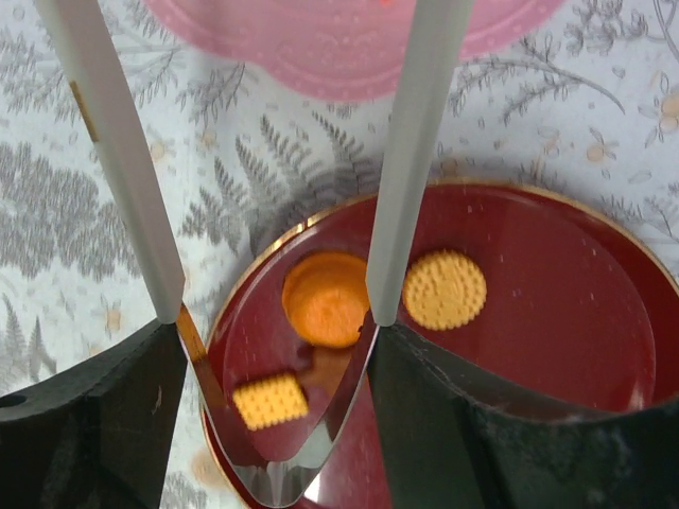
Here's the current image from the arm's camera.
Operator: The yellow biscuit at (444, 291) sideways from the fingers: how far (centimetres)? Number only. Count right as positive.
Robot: +9.9
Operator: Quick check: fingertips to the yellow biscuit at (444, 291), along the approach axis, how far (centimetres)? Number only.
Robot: 7.8
